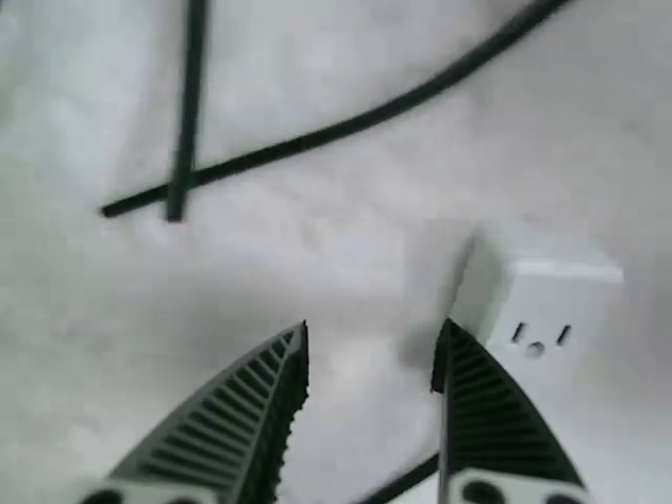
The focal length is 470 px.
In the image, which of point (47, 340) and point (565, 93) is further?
point (47, 340)

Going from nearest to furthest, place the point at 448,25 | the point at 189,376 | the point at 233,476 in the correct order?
the point at 233,476 < the point at 448,25 < the point at 189,376

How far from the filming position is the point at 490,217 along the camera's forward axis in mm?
125

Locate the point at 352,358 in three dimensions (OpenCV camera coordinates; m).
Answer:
(0.005, 0.032, 0.144)

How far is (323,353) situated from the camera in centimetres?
14.3

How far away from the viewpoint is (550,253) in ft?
0.387

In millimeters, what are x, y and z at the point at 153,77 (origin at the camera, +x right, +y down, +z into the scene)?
(-43, -41, 111)

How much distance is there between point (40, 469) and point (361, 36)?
0.174 metres

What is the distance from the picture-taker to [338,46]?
10.8 centimetres

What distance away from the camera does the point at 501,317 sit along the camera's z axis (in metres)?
0.117

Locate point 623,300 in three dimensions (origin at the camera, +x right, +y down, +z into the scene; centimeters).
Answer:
(8.2, 1.4, 13.6)

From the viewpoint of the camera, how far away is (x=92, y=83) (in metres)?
0.111

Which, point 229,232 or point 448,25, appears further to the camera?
point 229,232

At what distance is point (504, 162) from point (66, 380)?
0.470ft

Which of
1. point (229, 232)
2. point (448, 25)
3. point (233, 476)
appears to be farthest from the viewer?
point (229, 232)

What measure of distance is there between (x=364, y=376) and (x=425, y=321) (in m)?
0.027

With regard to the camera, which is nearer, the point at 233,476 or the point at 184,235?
the point at 233,476

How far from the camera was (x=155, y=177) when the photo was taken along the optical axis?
0.396ft

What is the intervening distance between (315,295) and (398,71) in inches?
2.48

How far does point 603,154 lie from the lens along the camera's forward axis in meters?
0.118

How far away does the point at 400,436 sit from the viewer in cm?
15.8

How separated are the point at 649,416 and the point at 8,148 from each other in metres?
0.202

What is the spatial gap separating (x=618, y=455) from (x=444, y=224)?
0.108 m
